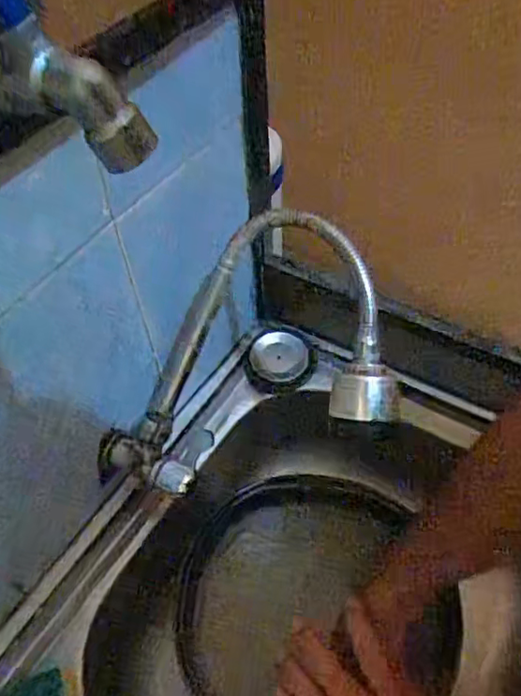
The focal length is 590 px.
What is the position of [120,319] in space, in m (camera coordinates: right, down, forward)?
(-0.110, -0.022, 0.462)

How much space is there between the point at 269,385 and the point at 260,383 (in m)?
0.01

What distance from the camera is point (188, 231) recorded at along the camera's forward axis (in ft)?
1.85

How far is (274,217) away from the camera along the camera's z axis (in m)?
0.46

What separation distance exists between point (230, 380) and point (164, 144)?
25.7 cm

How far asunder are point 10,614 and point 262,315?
1.205 feet

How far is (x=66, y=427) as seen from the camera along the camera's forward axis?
45.9cm

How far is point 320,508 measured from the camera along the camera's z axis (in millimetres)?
564

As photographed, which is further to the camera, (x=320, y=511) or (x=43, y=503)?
(x=320, y=511)

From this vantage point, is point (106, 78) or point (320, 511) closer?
point (106, 78)

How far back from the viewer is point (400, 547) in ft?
1.79

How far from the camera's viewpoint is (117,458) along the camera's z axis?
51.2cm

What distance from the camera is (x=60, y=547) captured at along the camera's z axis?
50.5 centimetres

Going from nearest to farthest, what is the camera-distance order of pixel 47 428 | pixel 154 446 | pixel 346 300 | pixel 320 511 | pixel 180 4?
1. pixel 180 4
2. pixel 47 428
3. pixel 154 446
4. pixel 320 511
5. pixel 346 300

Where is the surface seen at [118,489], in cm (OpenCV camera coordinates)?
(-12.6, 12.6, 52.6)

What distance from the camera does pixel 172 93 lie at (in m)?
0.45

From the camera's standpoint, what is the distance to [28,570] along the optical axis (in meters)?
0.49

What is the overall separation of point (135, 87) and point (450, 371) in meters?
0.38

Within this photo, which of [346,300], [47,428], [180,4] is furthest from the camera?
[346,300]

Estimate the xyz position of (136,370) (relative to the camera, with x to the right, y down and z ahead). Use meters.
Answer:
(-0.107, 0.019, 0.506)

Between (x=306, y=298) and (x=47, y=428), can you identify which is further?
(x=306, y=298)

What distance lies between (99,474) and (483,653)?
1.147ft

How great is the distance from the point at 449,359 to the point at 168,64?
13.97 inches
